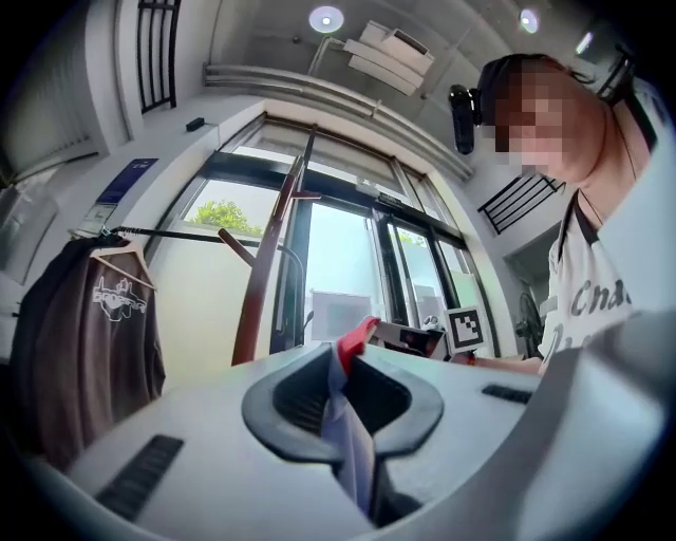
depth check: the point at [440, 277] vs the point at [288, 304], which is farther The point at [440, 277]
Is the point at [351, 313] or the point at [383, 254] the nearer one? The point at [351, 313]
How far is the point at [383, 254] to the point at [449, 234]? 5 feet
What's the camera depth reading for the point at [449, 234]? 7 feet
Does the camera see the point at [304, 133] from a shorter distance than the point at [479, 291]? Nope
